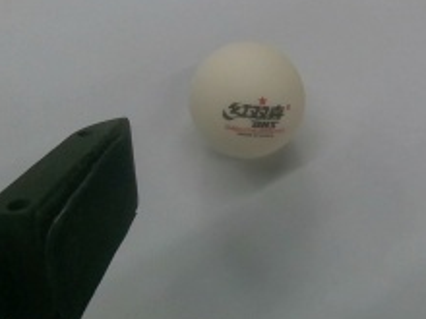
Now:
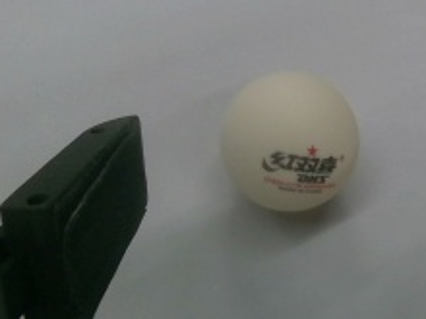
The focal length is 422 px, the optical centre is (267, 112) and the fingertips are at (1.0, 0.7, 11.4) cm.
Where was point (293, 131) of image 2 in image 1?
[246, 86]
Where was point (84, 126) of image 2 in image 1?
[73, 127]
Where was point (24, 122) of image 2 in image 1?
[19, 113]
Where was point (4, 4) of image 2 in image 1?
out of view
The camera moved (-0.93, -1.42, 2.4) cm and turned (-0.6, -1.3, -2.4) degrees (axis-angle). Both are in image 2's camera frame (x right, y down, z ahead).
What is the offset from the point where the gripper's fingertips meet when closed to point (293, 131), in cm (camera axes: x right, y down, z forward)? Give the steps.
Match in image 1: (246, 86)
Lens distortion: small
Without the rotation = (246, 86) rotated by (0.6, 1.3, 2.4) degrees = (257, 81)
Disparity in y = 81 - 131 = -50 px
Pixels from centre = 81 - 112 = -31 px
Depth = (focal length · move down - pixels from centre · move ahead) / disparity = (422 · (-1.42) - (-31) · 2.4) / (-50) = (-599.24 - (-74.4)) / (-50) = -524.84 / (-50) = 10.5 cm
Right of the camera = (x - centre x) · depth / focal length = (293 - 267) · 10.5 / 422 = 0.6 cm
Down from the camera = (y - centre y) · depth / focal length = (131 - 112) · 10.5 / 422 = 0.5 cm
From the fingertips = (right, down, depth) - fingertips = (0.6, 0.5, 10.5) - (1.0, 0.7, 11.4) = (-0.4, -0.2, -0.9) cm
Would closing now pinch that exact spot? yes
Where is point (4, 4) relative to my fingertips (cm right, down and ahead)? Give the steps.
Match in image 1: out of view, so can't triangulate
Depth ≈ 17.0 cm
Right of the camera = (x - centre x) · depth / focal length = (4 - 267) · 17.0 / 422 = -10.6 cm
Down from the camera = (y - centre y) · depth / focal length = (4 - 112) · 17.0 / 422 = -4.4 cm
From the fingertips = (right, down, depth) - fingertips = (-10.6, -4.4, 17.0) - (1.0, 0.7, 11.4) = (-11.6, -5.1, 5.6) cm
Would closing now pinch that exact spot? no
